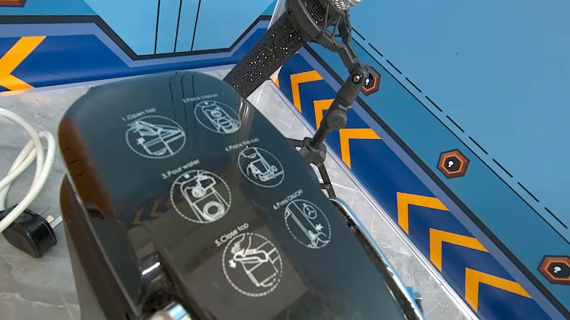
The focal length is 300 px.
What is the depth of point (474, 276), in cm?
52.1
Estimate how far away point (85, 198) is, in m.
0.116
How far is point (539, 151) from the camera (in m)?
0.410
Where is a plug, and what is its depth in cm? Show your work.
Pixel: (29, 233)
Opposite edges: (19, 248), (46, 220)
Size in the image = sqrt((46 - 19)^2 + (248 - 220)^2) = 39 px
Actual size ≈ 3.8 cm
Distance from the camera = focal length * actual size / size in the image = 300 * 3.8 / 39 = 29.2 cm
